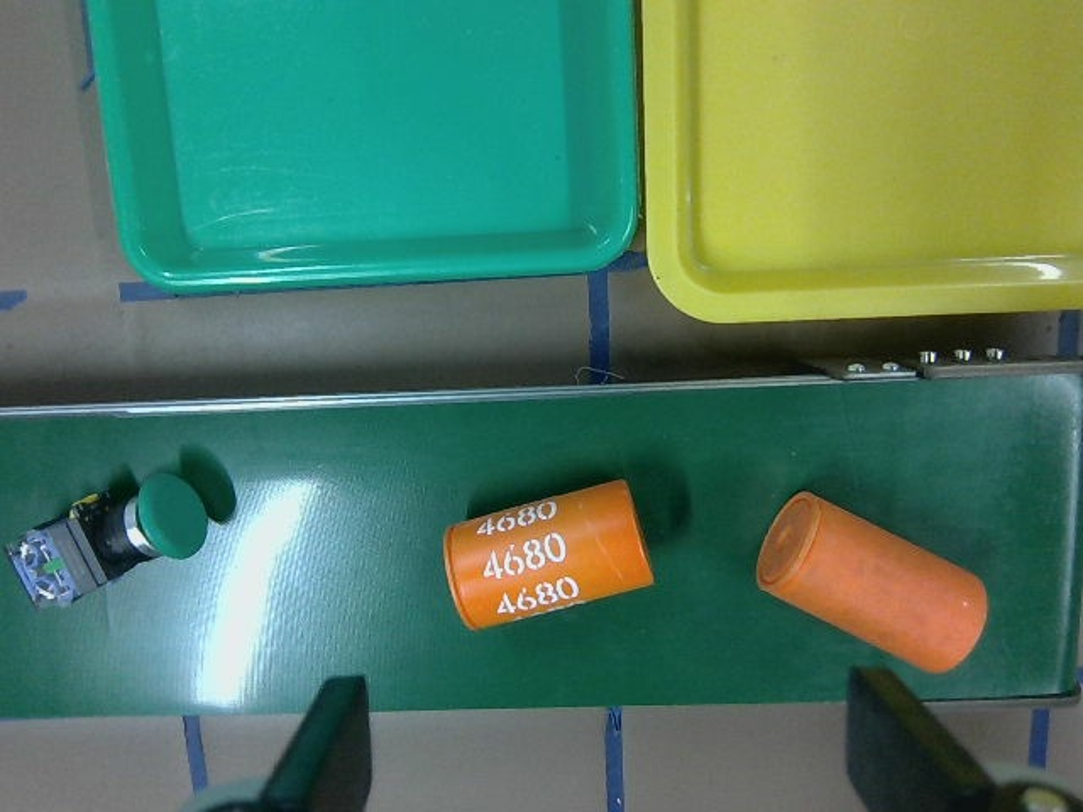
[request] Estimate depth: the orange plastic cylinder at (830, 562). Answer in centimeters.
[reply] 31.3 cm
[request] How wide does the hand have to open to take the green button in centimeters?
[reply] 3.6 cm
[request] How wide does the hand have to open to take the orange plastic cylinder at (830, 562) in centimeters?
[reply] 4.4 cm
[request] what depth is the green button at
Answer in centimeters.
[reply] 34.5 cm
